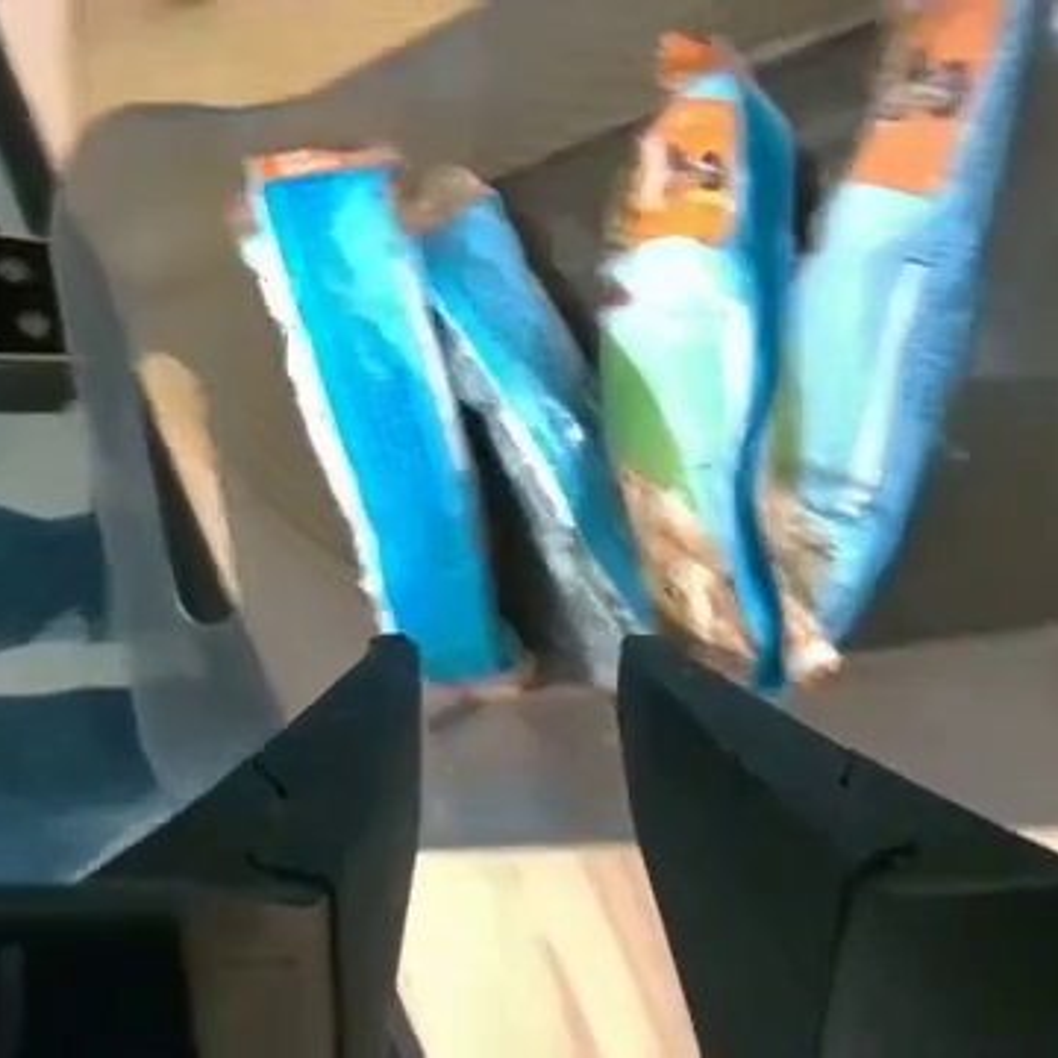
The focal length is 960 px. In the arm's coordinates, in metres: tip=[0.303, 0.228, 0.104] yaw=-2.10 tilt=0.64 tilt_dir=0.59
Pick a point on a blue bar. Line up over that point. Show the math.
Blue bar: pixel (380, 442)
Where the gripper would land: (726, 600)
Offset right in the picture ≈ -0.070 m
Offset up in the picture ≈ 0.026 m
Picture right, in the arm's axes = (cos(yaw), sin(yaw)) = (cos(-2.10), sin(-2.10)) = (-0.505, -0.863)
Picture up, in the arm's axes = (-sin(yaw), cos(yaw)) = (0.863, -0.505)
Move = offset right × picture right + offset up × picture up = -0.070 × (-0.505, -0.863) + 0.026 × (0.863, -0.505) = (0.058, 0.047) m
New position = tip + move = (0.303, 0.228) + (0.058, 0.047) = (0.361, 0.275) m
Length of the move = √(0.058² + 0.047²) = 0.075 m
Lined up before the move (within 0.02 m)? 0.075 ≥ 0.02, so no
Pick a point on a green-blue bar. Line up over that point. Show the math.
Green-blue bar: pixel (692, 383)
Where the gripper would land: (726, 600)
Offset right in the picture ≈ -0.006 m
Offset up in the picture ≈ 0.037 m
Picture right, in the arm's axes = (cos(yaw), sin(yaw)) = (cos(-2.10), sin(-2.10)) = (-0.505, -0.863)
Picture up, in the arm's axes = (-sin(yaw), cos(yaw)) = (0.863, -0.505)
Move = offset right × picture right + offset up × picture up = -0.006 × (-0.505, -0.863) + 0.037 × (0.863, -0.505) = (0.035, -0.014) m
New position = tip + move = (0.303, 0.228) + (0.035, -0.014) = (0.338, 0.214) m
Length of the move = √(0.035² + (-0.014)²) = 0.038 m
Lined up before the move (within 0.02 m)? 0.038 ≥ 0.02, so no
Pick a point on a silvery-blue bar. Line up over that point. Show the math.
Silvery-blue bar: pixel (536, 483)
Where the gripper would land: (726, 600)
Offset right in the picture ≈ -0.037 m
Offset up in the picture ≈ 0.019 m
Picture right, in the arm's axes = (cos(yaw), sin(yaw)) = (cos(-2.10), sin(-2.10)) = (-0.505, -0.863)
Picture up, in the arm's axes = (-sin(yaw), cos(yaw)) = (0.863, -0.505)
Move = offset right × picture right + offset up × picture up = -0.037 × (-0.505, -0.863) + 0.019 × (0.863, -0.505) = (0.035, 0.022) m
New position = tip + move = (0.303, 0.228) + (0.035, 0.022) = (0.338, 0.250) m
Length of the move = √(0.035² + 0.022²) = 0.041 m
Lined up before the move (within 0.02 m)? 0.041 ≥ 0.02, so no
